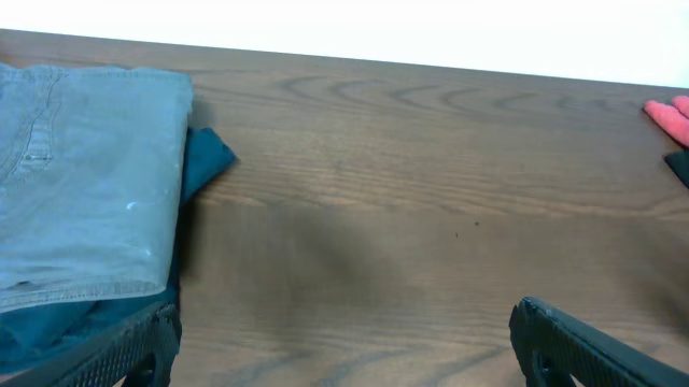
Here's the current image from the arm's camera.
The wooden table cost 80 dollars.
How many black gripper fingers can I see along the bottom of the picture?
Two fingers
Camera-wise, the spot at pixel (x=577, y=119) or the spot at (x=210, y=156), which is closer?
the spot at (x=210, y=156)
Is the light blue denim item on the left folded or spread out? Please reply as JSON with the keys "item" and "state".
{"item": "light blue denim item", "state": "folded"}
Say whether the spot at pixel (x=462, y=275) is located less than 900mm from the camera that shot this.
yep
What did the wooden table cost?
The wooden table cost 80 dollars.
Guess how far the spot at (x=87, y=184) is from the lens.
around 321mm
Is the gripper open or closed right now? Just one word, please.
Open
